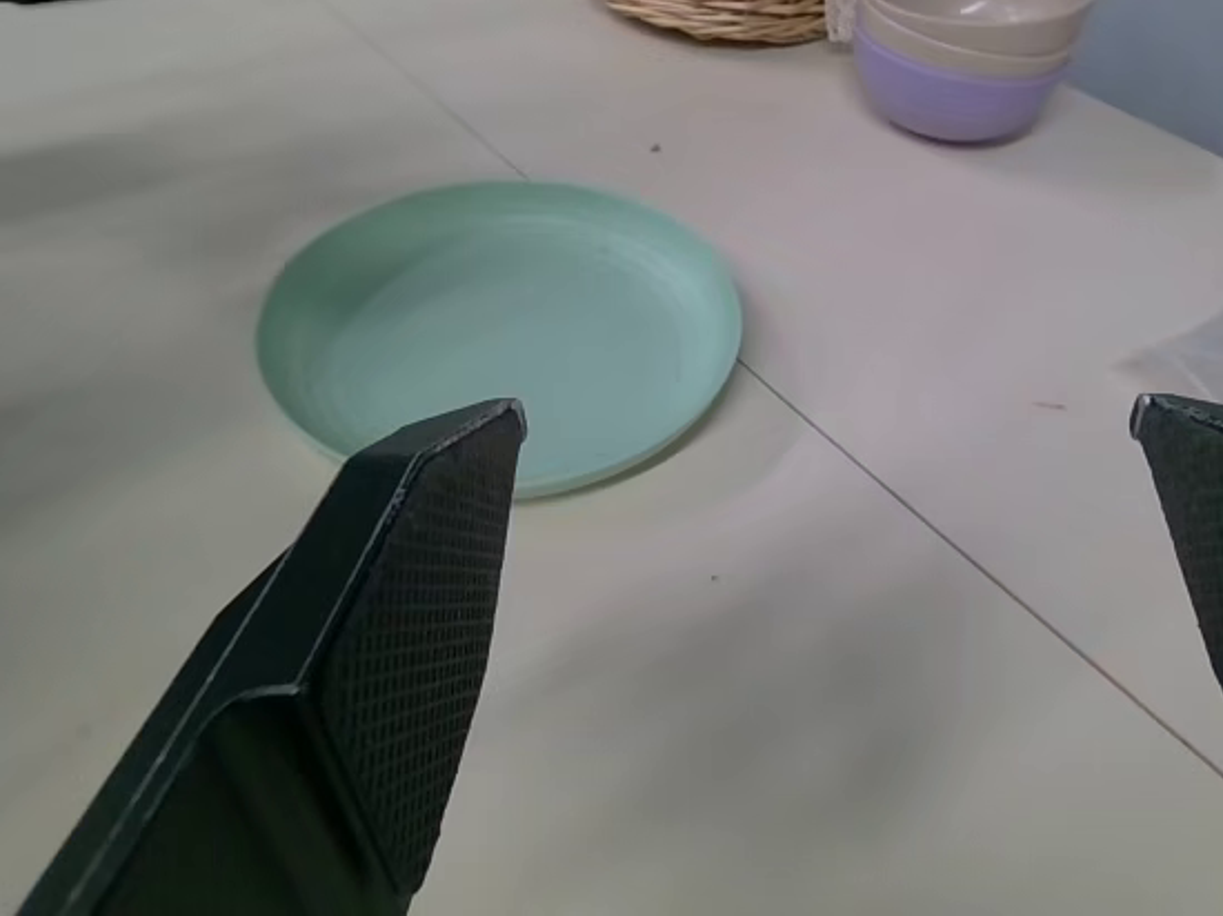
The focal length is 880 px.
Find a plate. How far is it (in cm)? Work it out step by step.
Location: (565, 299)
Endpoints: (278, 281), (722, 381)
Size in pixels = sqrt((722 - 278)^2 + (381 - 281)^2) = 455 px
Real size ≈ 19.7 cm
Distance from the camera = focal length * real size / size in pixels = 880 * 19.7 / 455 = 38.1 cm
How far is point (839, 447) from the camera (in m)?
0.354
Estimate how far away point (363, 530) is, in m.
0.067
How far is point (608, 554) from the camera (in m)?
0.302
